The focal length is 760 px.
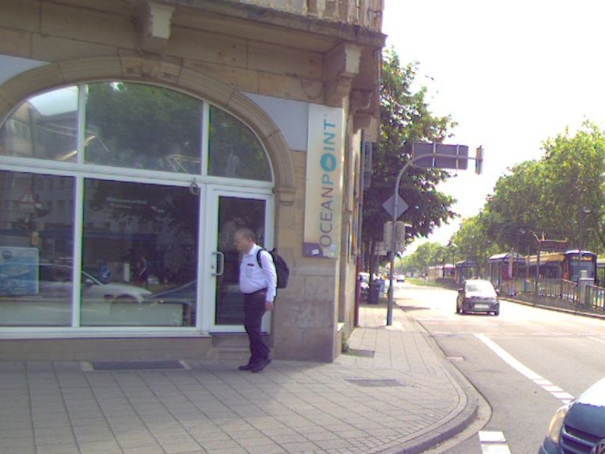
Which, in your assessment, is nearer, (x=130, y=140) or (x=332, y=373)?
(x=332, y=373)

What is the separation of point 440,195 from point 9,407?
121 ft

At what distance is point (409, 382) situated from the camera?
9995 mm

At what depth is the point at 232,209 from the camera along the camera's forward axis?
20885 mm

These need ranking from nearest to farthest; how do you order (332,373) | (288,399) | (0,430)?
(0,430)
(288,399)
(332,373)

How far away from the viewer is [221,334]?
1160 cm

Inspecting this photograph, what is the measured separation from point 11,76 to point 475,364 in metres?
8.18

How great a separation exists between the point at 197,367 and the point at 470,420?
380 cm

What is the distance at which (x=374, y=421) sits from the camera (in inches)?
288

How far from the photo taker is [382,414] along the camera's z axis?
7756 mm

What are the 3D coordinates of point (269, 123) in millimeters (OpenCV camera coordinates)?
(-424, -1447, 11676)

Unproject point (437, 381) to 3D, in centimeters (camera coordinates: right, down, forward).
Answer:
(187, 205, 1037)

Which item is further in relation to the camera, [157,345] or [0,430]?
[157,345]

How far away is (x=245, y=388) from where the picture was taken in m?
9.07

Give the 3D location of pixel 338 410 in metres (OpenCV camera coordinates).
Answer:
(0.38, 1.82, 7.90)

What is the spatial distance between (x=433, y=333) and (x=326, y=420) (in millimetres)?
12289

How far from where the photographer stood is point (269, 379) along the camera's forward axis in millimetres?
9617

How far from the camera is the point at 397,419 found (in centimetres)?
747

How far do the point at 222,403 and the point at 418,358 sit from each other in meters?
5.95

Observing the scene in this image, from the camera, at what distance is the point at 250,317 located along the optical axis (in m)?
10.5

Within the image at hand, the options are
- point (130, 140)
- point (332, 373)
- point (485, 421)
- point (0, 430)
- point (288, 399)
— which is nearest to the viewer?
point (0, 430)

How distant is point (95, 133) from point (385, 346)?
6.62 m

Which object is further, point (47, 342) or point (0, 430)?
point (47, 342)
